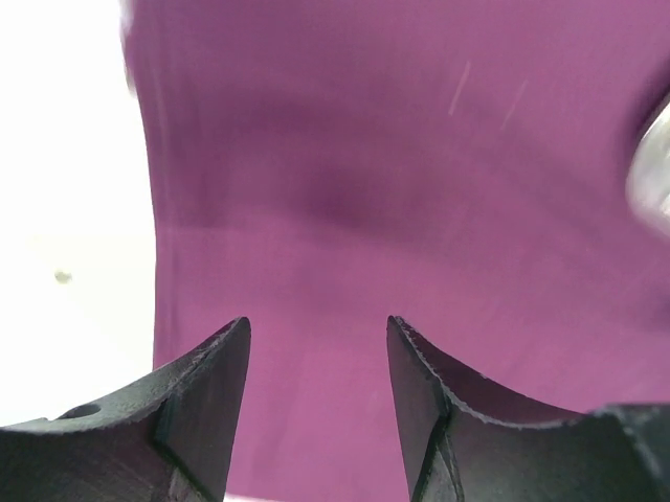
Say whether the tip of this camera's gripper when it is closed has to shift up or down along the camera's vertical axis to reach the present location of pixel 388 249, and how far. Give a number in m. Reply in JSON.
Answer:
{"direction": "up", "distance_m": 0.027}

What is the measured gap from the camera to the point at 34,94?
162mm

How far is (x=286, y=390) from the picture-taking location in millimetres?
244

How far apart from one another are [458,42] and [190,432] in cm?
14.8

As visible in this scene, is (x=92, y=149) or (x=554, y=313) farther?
(x=554, y=313)

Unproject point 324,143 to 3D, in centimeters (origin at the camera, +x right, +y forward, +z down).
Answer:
(-0.7, 16.7, -4.5)

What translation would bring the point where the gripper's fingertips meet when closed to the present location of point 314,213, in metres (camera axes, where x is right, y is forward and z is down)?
(-0.004, 0.036, -0.043)

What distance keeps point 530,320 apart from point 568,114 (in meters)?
0.104

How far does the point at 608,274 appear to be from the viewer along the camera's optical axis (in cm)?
19.3

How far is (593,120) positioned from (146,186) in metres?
0.187

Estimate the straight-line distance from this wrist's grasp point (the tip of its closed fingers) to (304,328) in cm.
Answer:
7.3

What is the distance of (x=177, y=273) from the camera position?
0.673ft

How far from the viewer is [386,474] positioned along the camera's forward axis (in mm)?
281

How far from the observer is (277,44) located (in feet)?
0.489

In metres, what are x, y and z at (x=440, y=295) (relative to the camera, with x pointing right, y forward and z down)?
(0.049, 0.204, 0.021)

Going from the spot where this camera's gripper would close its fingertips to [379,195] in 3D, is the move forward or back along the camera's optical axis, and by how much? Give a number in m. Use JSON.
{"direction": "forward", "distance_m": 0.030}

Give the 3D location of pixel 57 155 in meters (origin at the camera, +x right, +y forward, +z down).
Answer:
(-0.124, 0.175, -0.043)

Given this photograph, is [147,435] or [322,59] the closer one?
[147,435]

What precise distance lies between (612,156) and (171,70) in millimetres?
178

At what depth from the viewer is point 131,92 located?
0.160 metres

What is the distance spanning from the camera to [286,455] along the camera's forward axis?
10.84 inches

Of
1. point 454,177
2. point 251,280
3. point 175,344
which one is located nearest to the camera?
point 454,177

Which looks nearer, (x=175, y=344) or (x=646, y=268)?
(x=646, y=268)

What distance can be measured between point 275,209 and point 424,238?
0.069m

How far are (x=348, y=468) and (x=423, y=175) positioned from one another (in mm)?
211

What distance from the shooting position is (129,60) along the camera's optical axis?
0.505 ft

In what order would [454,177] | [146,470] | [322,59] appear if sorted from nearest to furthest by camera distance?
[146,470]
[322,59]
[454,177]
